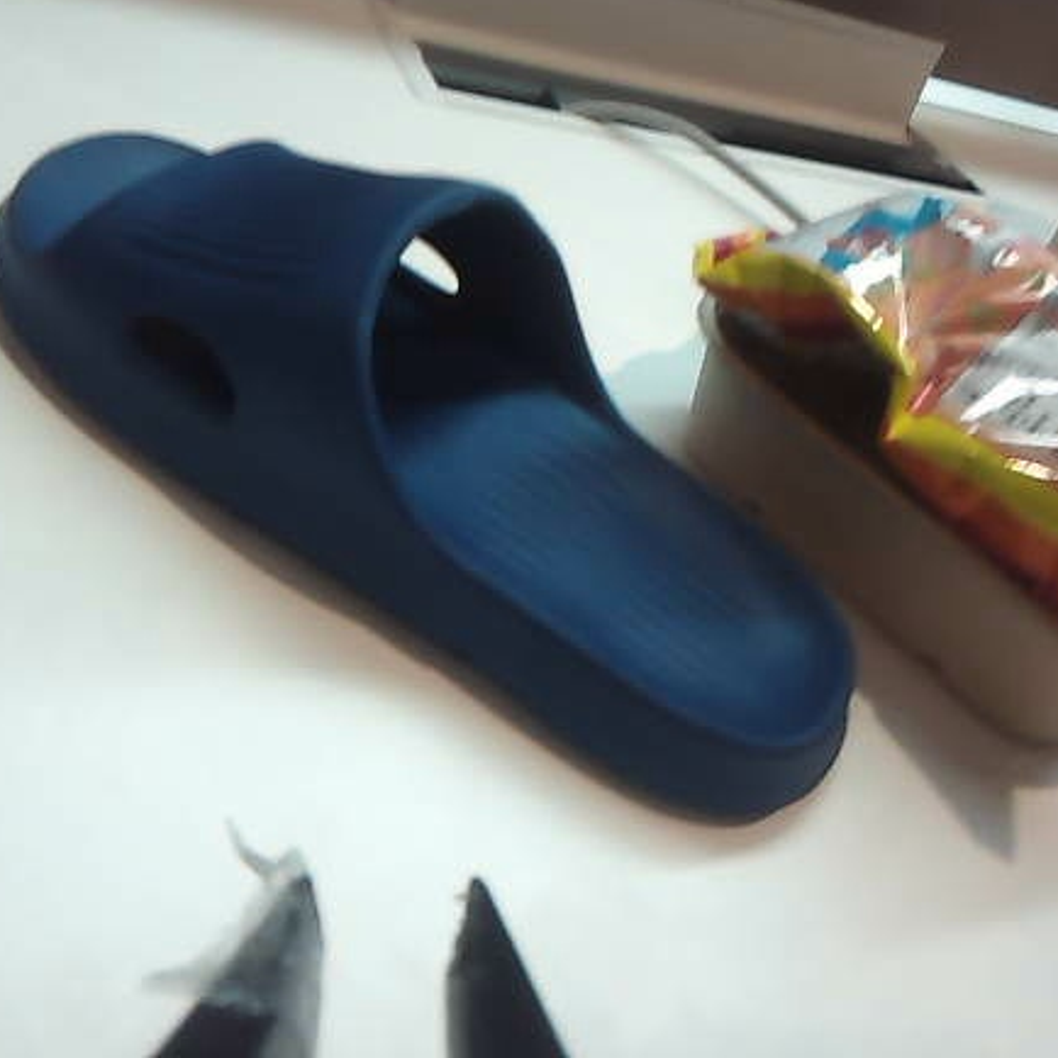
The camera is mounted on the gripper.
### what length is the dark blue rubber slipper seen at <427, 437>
I'd put the dark blue rubber slipper seen at <427, 437> at 26.6 centimeters.

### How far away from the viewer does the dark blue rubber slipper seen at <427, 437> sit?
It's roughly 29.1 centimeters from the lens.

